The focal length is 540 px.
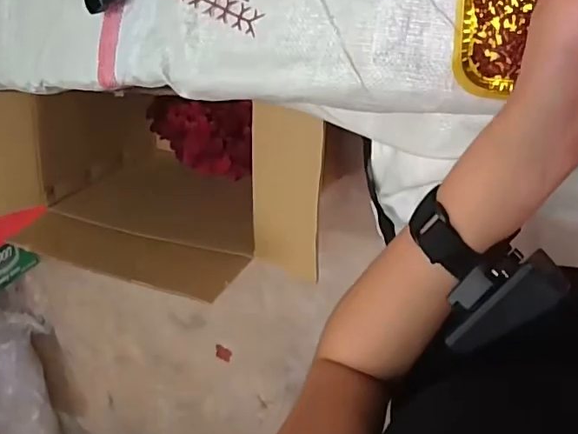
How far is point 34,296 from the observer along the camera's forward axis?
1.679 m

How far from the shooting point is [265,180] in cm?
71.5

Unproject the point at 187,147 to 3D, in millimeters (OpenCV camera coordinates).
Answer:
(-209, -132, 1053)

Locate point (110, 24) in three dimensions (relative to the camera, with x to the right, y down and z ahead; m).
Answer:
(-0.189, -0.179, 0.487)

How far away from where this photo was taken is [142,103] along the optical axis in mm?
1151

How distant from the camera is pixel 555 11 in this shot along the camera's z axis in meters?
0.216

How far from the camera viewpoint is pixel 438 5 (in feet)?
1.189

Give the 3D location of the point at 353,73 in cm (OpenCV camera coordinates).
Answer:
(4.6, -10.9, 39.9)

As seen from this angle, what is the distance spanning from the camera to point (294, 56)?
415 mm

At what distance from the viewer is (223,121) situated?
1030mm

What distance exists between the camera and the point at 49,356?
5.761 feet

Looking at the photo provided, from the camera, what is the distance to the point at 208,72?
450mm
